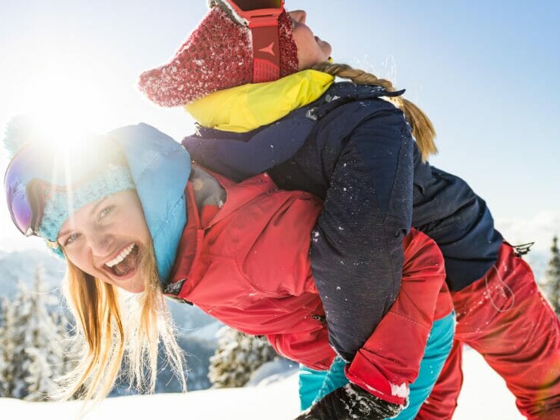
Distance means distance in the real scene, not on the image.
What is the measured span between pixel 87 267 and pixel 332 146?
3.48 ft

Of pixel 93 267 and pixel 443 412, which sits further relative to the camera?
pixel 443 412

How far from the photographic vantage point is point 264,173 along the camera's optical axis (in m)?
1.75

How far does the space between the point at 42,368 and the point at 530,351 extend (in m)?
23.6

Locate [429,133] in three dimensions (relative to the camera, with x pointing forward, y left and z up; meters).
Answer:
(2.00, -0.76, 0.39)

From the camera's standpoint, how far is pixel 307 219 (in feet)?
4.95

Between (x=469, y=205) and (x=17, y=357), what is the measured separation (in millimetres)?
25973

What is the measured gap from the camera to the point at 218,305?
163 centimetres

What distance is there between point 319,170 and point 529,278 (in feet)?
5.40

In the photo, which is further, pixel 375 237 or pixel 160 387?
pixel 160 387

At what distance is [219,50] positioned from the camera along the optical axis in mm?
1811

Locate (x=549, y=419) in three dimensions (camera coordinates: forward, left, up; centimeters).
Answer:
(226, -160, -125)

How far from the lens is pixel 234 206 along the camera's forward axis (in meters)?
1.53

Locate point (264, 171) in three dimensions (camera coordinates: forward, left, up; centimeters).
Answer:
(172, 6, 16)

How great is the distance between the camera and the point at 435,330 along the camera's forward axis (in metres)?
1.84

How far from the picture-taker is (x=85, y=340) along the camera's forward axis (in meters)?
2.14

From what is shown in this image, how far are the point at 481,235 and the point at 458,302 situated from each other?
42 cm

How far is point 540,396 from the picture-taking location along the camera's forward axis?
2316mm

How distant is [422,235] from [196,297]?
99cm

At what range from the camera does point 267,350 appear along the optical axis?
57.6 feet

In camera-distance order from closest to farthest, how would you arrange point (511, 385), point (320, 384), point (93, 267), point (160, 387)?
point (93, 267) < point (320, 384) < point (511, 385) < point (160, 387)

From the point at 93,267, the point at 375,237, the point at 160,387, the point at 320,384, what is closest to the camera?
the point at 375,237

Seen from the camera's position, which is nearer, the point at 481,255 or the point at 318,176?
the point at 318,176
